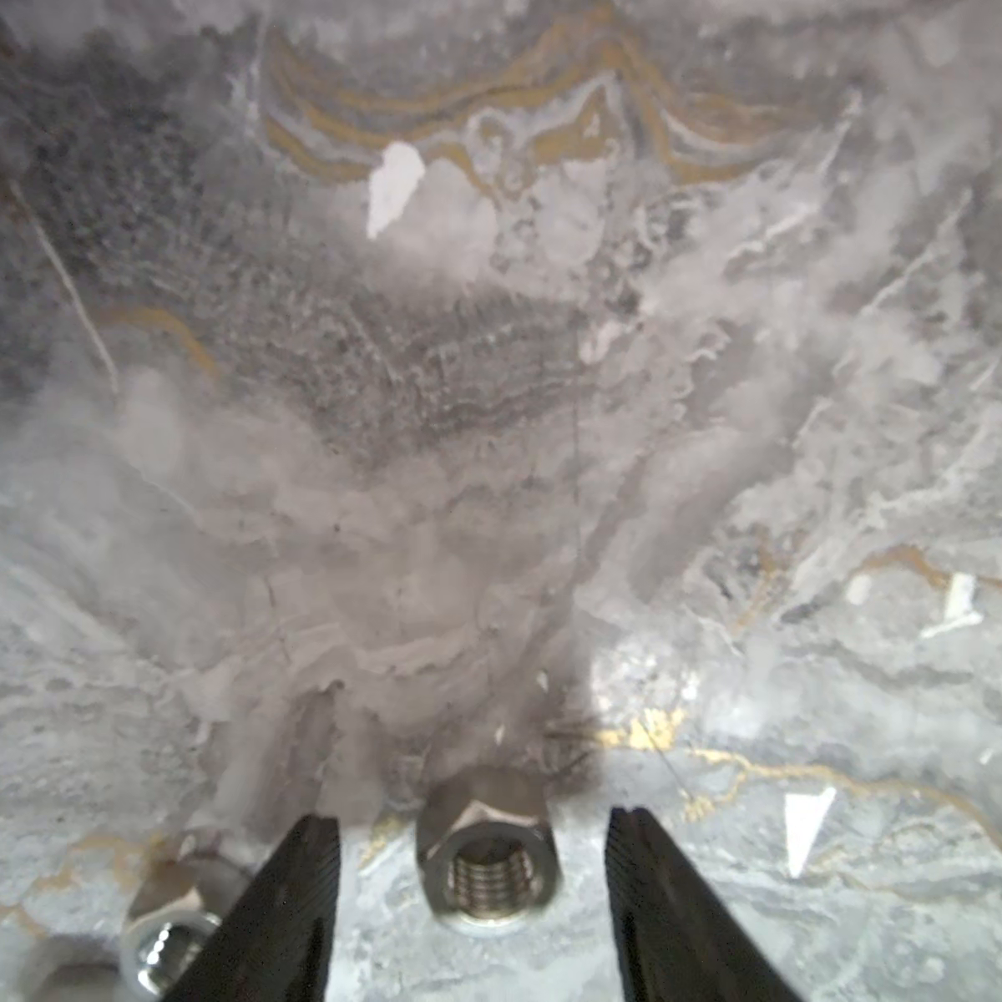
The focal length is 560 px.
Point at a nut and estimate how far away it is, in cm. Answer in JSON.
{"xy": [484, 832], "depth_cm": 9.7}
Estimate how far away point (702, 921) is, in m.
0.063
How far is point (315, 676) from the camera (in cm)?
9.6
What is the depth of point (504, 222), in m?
0.082
